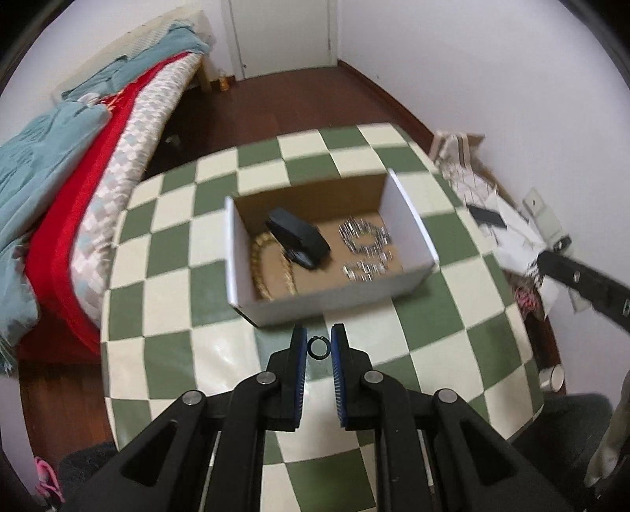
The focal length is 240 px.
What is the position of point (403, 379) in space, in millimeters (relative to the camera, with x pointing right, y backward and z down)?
(86, -212, 111)

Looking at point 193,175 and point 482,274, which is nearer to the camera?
point 482,274

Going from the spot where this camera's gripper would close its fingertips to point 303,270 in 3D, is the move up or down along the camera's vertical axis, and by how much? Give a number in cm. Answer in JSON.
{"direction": "up", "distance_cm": 3.1}

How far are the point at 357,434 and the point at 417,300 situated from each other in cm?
15.5

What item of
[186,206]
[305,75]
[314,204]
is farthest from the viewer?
[305,75]

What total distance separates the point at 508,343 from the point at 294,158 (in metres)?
0.404

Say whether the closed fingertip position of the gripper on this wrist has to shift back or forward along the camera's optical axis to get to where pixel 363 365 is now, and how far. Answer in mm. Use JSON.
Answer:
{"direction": "back", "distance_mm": 47}

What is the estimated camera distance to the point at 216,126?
1.186 m

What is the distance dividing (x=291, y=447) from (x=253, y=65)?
236.0cm

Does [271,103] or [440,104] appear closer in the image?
[440,104]

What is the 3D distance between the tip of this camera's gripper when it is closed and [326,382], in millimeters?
114

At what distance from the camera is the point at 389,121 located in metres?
1.159

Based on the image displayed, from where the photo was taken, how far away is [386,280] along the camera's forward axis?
198mm

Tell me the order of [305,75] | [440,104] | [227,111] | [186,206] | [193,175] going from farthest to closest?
[305,75] → [227,111] → [440,104] → [193,175] → [186,206]

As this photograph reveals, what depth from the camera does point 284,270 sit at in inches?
10.47

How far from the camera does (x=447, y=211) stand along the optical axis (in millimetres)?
304

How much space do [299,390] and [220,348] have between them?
187 millimetres

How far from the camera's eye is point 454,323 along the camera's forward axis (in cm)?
23.5

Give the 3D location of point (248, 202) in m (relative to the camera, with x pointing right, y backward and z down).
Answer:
(-0.072, -0.241, -0.069)

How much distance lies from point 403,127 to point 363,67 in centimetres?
73.9

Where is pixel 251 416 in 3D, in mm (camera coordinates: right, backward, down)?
(-18, -55, 40)

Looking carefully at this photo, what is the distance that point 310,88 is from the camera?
4.550 ft

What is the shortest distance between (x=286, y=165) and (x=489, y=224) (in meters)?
0.604

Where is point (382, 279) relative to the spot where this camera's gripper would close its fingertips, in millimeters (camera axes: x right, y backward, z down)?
(54, -65, -25)

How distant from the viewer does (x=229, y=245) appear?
203 mm

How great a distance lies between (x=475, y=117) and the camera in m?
0.669
